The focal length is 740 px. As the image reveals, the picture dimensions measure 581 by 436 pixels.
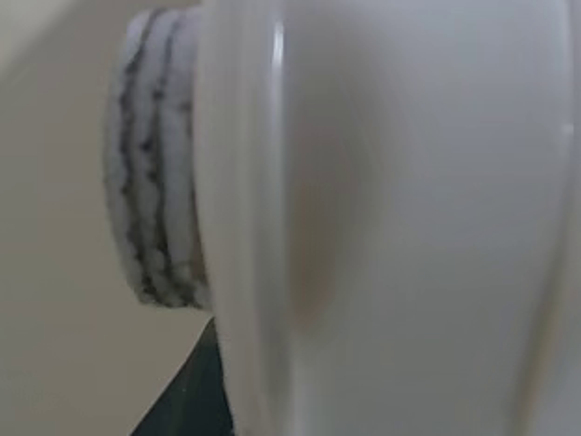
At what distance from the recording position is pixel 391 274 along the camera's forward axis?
0.178 ft

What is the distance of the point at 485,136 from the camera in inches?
2.15

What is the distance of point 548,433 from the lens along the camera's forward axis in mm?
53

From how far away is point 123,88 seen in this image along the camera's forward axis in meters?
0.06

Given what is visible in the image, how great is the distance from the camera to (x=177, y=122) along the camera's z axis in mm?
63

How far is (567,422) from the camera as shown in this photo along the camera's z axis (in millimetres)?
53

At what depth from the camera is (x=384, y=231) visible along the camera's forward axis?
55 mm

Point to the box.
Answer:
(486, 254)

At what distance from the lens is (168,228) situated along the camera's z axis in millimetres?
63
